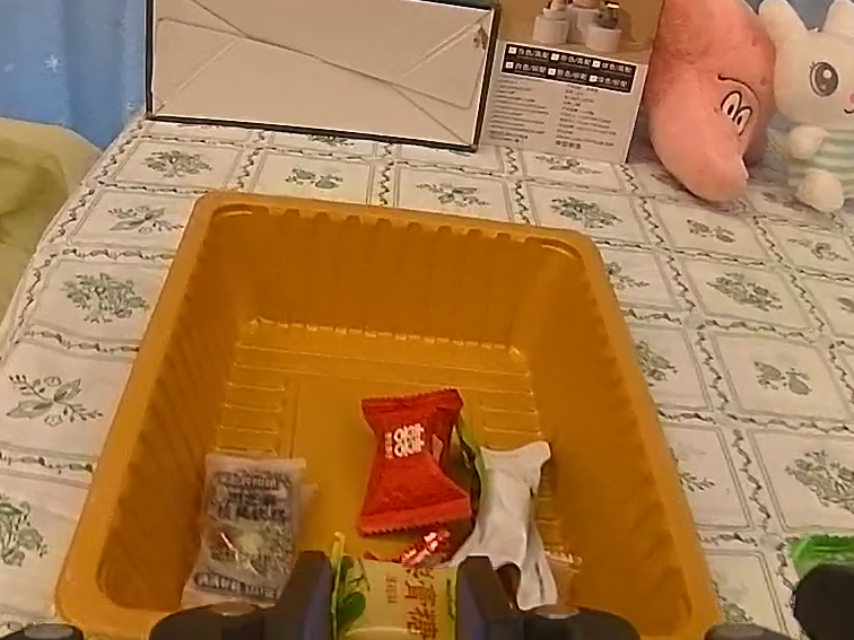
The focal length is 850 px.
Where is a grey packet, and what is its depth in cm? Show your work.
Location: (246, 526)
Endpoints: (201, 525), (300, 542)
Span in the image = sqrt((300 - 201)^2 + (542 - 525)^2) = 100 px
True span ≈ 3.9 cm
Distance from the camera = focal length * true span / span in the image = 850 * 3.9 / 100 = 33.1 cm
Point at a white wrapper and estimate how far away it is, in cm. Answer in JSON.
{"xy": [512, 515], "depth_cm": 33.3}
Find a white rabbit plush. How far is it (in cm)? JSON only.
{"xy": [828, 108], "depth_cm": 62.9}
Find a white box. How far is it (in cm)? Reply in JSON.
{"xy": [320, 52], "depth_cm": 62.0}
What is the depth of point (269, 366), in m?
0.432
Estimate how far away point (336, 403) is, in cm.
41.6
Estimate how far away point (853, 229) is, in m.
0.663
